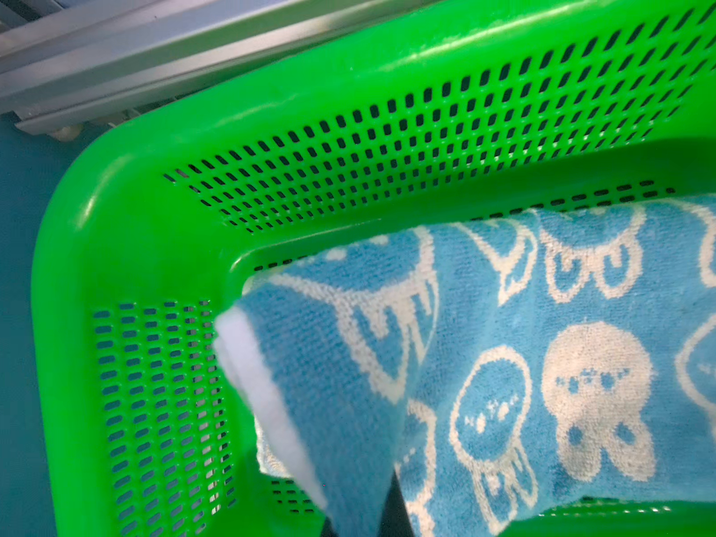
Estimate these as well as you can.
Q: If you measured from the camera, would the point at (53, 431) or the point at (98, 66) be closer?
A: The point at (53, 431) is closer to the camera.
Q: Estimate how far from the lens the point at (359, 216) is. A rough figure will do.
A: About 0.20 m.
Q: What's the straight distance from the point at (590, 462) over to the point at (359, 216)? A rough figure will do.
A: 0.18 m or so.
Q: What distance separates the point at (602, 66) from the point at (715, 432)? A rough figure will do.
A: 0.16 m
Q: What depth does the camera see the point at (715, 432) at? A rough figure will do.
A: Approximately 0.14 m.
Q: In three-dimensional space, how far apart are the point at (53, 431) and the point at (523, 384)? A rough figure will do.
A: Best guess: 0.23 m.
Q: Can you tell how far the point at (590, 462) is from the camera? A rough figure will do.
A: Somewhere near 0.15 m.
